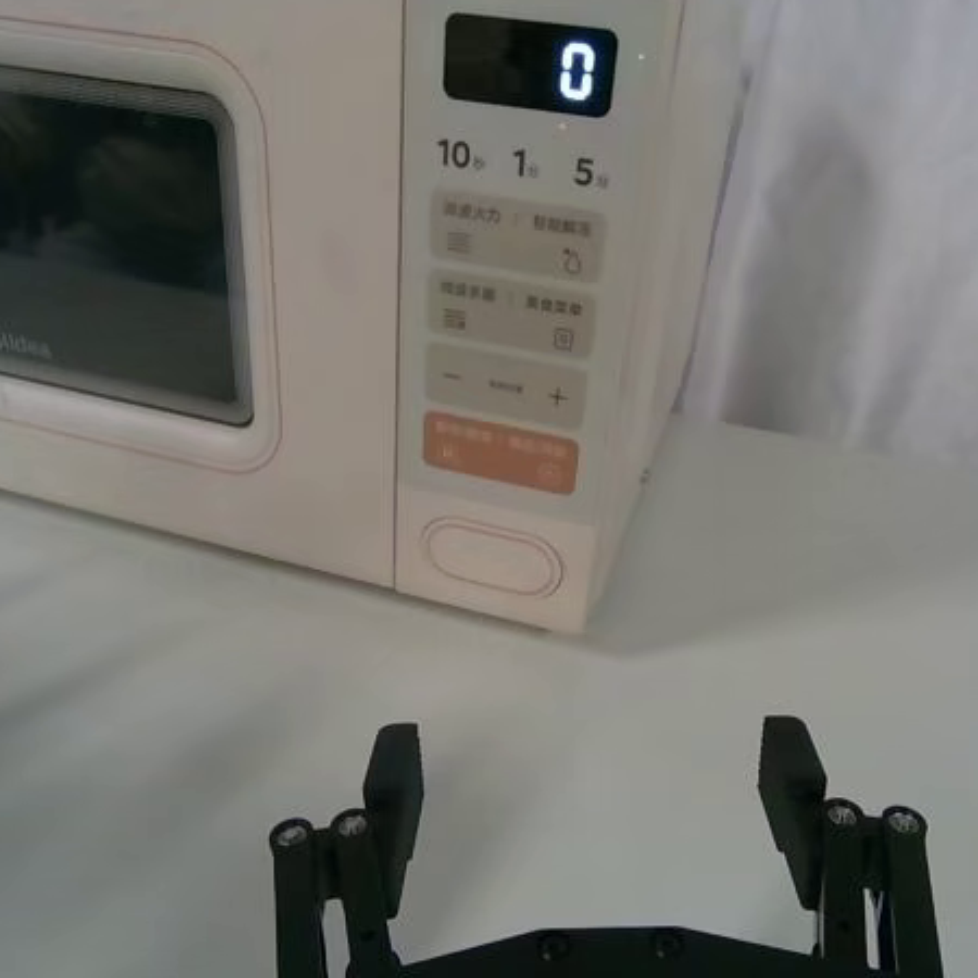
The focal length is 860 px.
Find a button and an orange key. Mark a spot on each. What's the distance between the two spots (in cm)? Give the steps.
Button: at (494, 557), depth ≈ 33.8 cm
Orange key: at (498, 453), depth ≈ 31.5 cm
Difference in the image plane ≈ 4.1 cm
Depth difference = 33.8 - 31.5 = 2.3 cm
Total distance = √(difference in the image plane² + depth difference²) = √(4.1² + 2.3²) = 4.7 cm
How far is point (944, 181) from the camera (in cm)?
54.9
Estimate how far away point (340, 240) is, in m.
0.29
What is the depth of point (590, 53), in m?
0.25
